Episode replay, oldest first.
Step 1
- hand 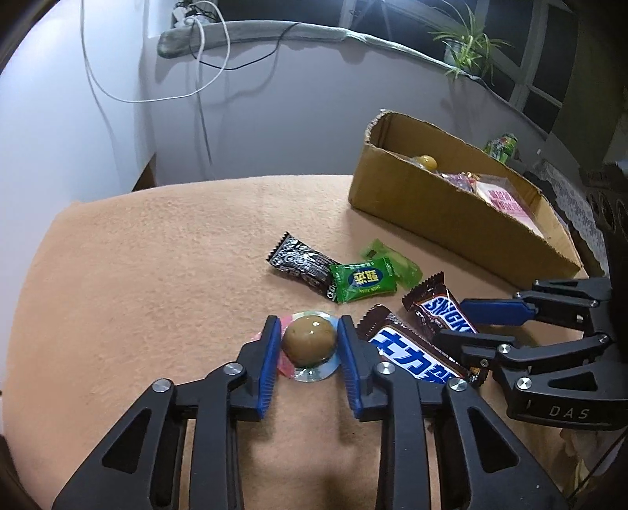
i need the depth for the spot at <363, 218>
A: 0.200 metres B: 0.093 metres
A

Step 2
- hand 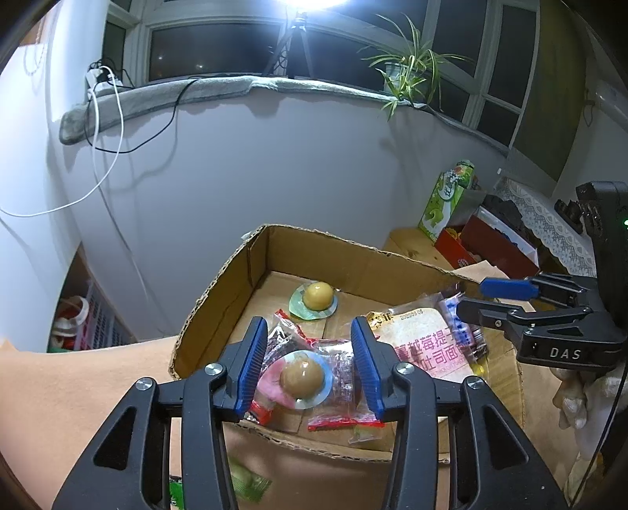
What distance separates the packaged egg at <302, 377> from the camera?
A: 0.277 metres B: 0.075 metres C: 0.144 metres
C

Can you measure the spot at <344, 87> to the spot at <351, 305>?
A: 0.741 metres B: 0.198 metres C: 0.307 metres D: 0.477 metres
D

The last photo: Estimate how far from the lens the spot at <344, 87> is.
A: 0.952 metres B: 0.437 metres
B

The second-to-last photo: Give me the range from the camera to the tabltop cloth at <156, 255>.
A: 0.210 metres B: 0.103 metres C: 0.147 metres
C

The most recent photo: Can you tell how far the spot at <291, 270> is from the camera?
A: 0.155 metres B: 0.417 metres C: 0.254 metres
C

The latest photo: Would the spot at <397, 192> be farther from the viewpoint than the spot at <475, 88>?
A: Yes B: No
B

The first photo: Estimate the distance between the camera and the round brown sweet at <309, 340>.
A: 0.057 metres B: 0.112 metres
B

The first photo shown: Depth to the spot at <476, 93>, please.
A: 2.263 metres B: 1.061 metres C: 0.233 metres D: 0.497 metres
D

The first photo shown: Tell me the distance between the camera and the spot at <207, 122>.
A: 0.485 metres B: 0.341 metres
A

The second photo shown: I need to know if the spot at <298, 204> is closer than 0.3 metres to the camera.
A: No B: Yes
A

